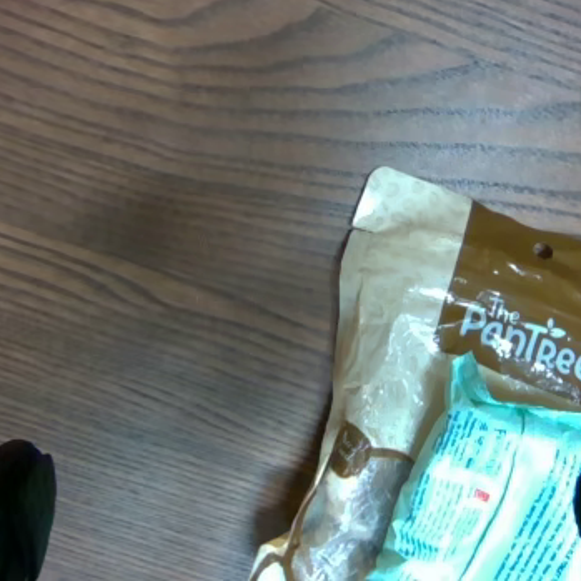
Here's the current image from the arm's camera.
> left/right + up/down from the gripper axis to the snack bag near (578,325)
It's 10.7cm to the right and 3.4cm down.
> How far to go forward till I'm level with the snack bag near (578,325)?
The snack bag near (578,325) is 11.0cm ahead.
